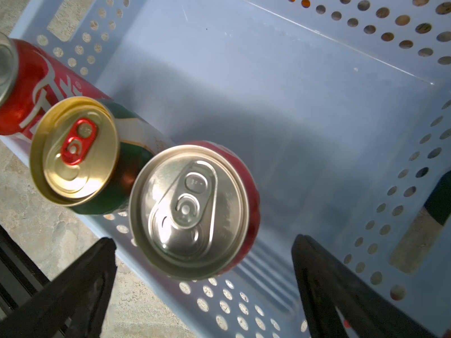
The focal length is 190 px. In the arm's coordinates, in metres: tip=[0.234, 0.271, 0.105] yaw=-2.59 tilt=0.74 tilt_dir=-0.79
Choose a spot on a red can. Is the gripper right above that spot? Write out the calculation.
Red can: pixel (8, 82)
Going straight down, the gripper lands at: (202, 275)
Error right in the image ≈ -0.117 m
Error up in the image ≈ 0.100 m
Image right, in the arm's axes = (cos(yaw), sin(yaw)) = (cos(-2.59), sin(-2.59)) = (-0.852, -0.524)
Image up, in the arm's axes = (-sin(yaw), cos(yaw)) = (0.524, -0.852)
Move = error right × image right + error up × image up = -0.117 × (-0.852, -0.524) + 0.100 × (0.524, -0.852) = (0.152, -0.024) m
Target = tip + move = (0.234, 0.271) + (0.152, -0.024) = (0.386, 0.247) m
Distance to move = √(0.152² + (-0.024)²) = 0.154 m
Lined up (within 0.02 m)? 0.154 ≥ 0.02, so no
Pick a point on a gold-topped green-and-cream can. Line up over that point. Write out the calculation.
Gold-topped green-and-cream can: pixel (94, 143)
Going straight down, the gripper lands at: (202, 275)
Error right in the image ≈ -0.058 m
Error up in the image ≈ 0.063 m
Image right, in the arm's axes = (cos(yaw), sin(yaw)) = (cos(-2.59), sin(-2.59)) = (-0.852, -0.524)
Image up, in the arm's axes = (-sin(yaw), cos(yaw)) = (0.524, -0.852)
Move = error right × image right + error up × image up = -0.058 × (-0.852, -0.524) + 0.063 × (0.524, -0.852) = (0.082, -0.023) m
Target = tip + move = (0.234, 0.271) + (0.082, -0.023) = (0.316, 0.248) m
Distance to move = √(0.082² + (-0.023)²) = 0.085 m
Lined up already (within 0.02 m)? 0.085 ≥ 0.02, so no
